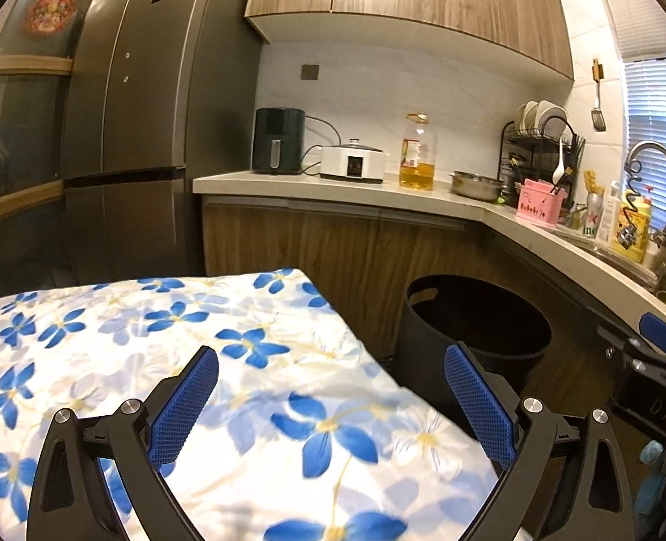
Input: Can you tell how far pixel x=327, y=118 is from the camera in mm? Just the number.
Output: 1252
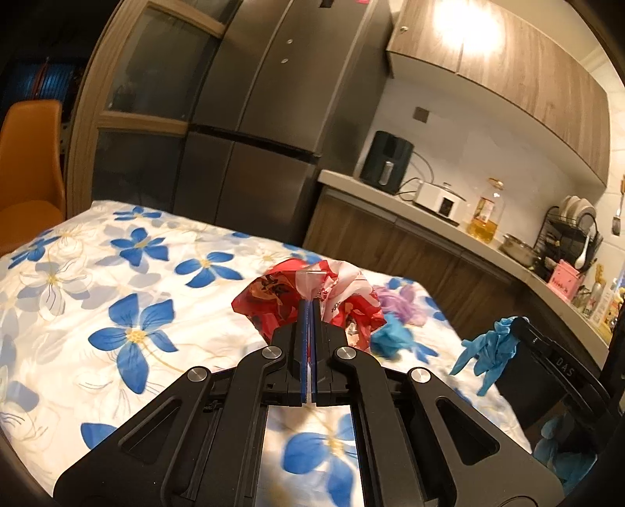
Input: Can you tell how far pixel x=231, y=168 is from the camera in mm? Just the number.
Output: 917
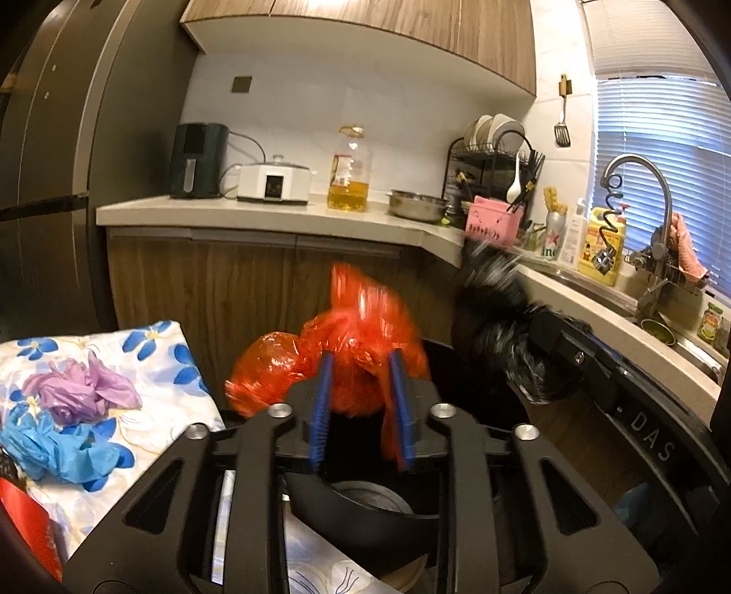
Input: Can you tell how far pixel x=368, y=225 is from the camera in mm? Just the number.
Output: 710
